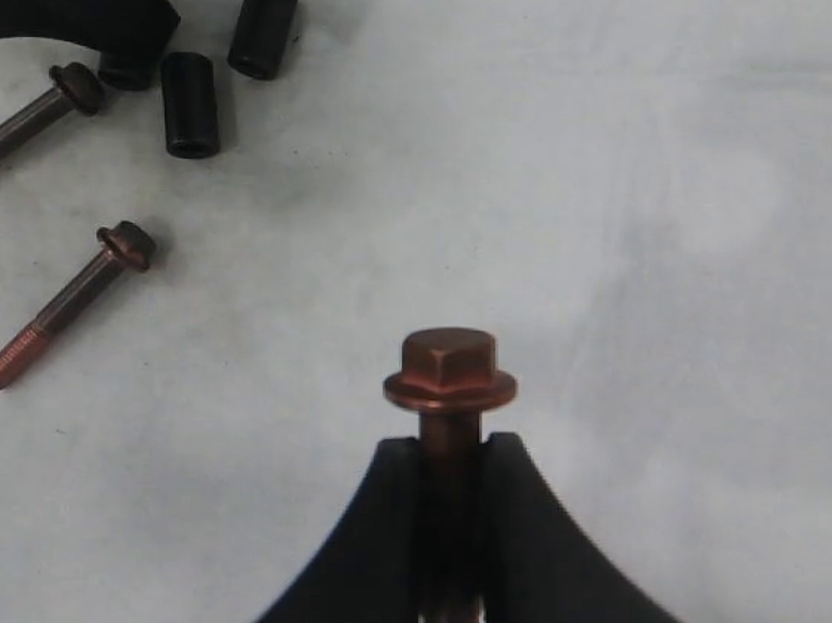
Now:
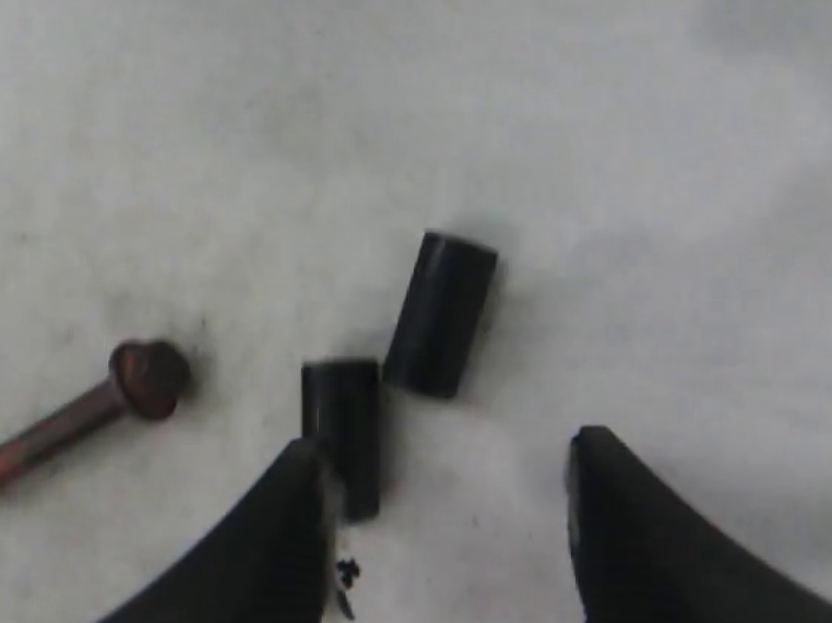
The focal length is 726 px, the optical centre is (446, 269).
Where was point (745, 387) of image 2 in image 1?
[445, 28]
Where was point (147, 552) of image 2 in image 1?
[93, 178]
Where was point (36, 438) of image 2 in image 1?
[20, 110]
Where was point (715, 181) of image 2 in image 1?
out of view
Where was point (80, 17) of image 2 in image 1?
out of view
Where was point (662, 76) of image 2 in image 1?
out of view
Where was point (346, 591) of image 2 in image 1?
on the gripper
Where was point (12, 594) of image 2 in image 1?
[1, 220]
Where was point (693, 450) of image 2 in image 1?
[420, 66]
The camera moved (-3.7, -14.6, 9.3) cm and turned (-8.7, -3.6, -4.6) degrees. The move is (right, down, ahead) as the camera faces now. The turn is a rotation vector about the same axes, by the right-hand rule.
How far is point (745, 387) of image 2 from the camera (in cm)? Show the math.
In image 1: (445, 28)
Lens distortion: small
Without the rotation = (445, 28) rotated by (8.7, 3.6, 4.6) degrees = (517, -100)
Disparity in y = -100 - 387 = -487 px
Pixels from centre = -100 - 269 = -369 px
Depth = (focal length * move down - pixels from centre * move ahead) / disparity = (726 * (-14.6) - (-369) * 9.3) / (-487) = (-10599.6 - (-3431.7)) / (-487) = -7167.9 / (-487) = 14.7 cm
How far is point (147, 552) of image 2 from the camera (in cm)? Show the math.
In image 1: (93, 178)
Lens distortion: small
Without the rotation = (93, 178) rotated by (8.7, 3.6, 4.6) degrees = (150, 40)
Disparity in y = 40 - 552 = -512 px
Pixels from centre = 40 - 269 = -229 px
Depth = (focal length * move down - pixels from centre * move ahead) / disparity = (726 * (-14.6) - (-229) * 9.3) / (-512) = (-10599.6 - (-2129.7)) / (-512) = -8469.9 / (-512) = 16.5 cm
